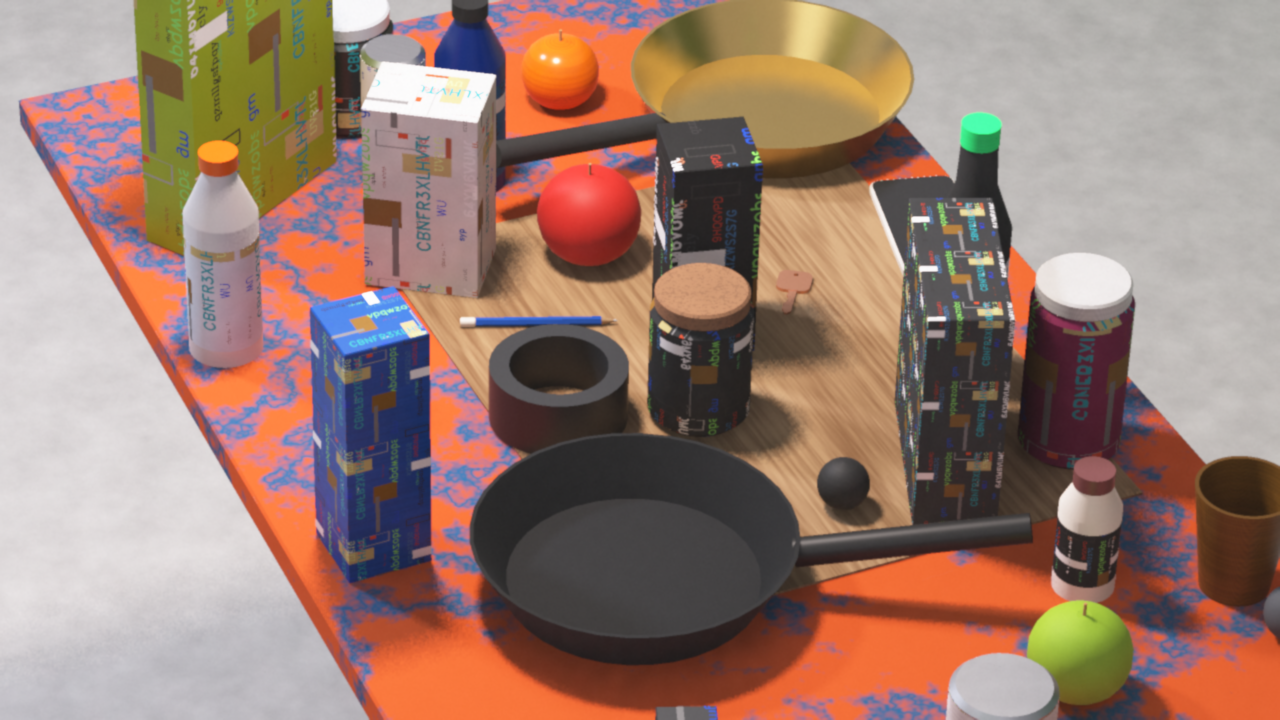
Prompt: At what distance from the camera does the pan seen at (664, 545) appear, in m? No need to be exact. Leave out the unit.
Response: 3.1

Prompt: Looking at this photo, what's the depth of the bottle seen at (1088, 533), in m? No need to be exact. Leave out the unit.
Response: 3.1

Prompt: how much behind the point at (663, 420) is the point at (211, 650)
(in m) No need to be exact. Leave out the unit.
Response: 1.2

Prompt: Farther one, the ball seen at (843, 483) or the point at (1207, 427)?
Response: point at (1207, 427)

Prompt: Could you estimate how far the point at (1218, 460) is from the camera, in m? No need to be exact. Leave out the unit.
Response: 3.1

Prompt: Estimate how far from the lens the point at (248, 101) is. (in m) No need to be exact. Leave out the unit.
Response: 3.4

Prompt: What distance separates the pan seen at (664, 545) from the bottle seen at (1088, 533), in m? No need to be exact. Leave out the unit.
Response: 0.3

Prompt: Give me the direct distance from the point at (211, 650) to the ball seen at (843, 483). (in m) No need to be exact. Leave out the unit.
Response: 1.4

